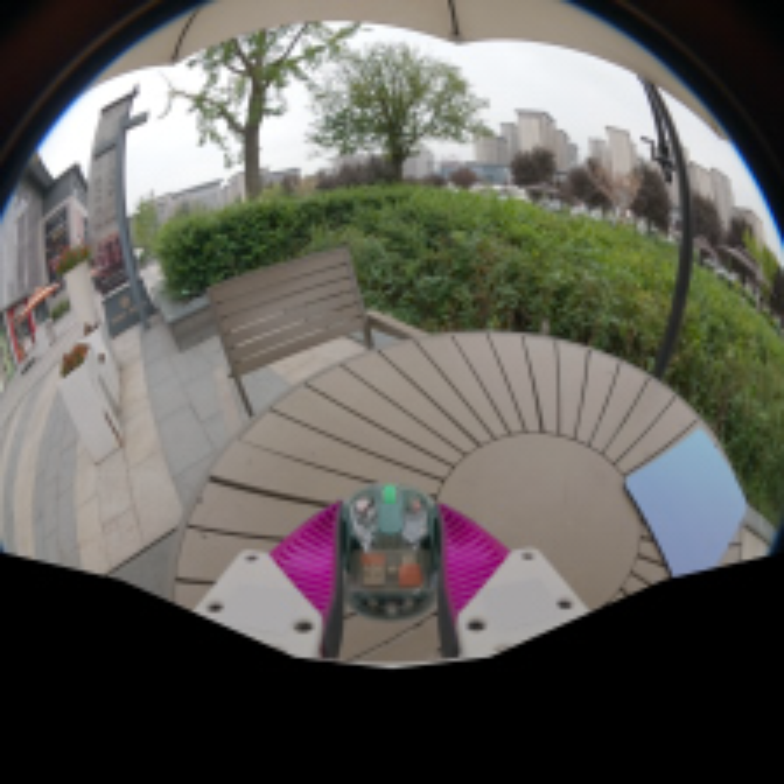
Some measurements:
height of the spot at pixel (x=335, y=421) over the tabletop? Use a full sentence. Relative to the tabletop, the height of the spot at pixel (x=335, y=421) is 0 mm.
